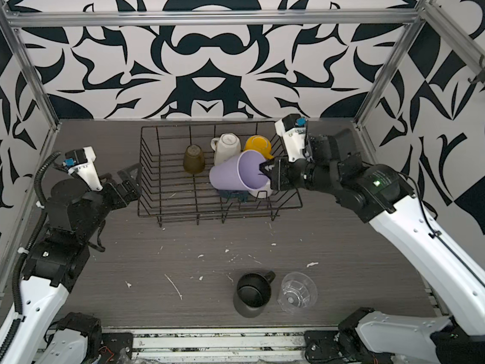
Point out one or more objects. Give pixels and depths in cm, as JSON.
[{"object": "amber glass cup", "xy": [194, 160], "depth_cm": 101.9}, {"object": "black mug", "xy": [253, 290], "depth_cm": 83.3}, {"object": "clear glass cup", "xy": [298, 293], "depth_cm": 83.2}]
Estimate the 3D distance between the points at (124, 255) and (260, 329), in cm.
40.0
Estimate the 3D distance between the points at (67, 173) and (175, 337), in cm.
48.7
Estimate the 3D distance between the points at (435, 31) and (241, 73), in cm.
54.9
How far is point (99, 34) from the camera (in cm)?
101.3
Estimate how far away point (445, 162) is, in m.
0.87
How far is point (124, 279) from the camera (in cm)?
86.4
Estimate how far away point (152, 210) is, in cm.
97.4
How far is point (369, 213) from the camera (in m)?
0.48
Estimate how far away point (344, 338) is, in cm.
66.4
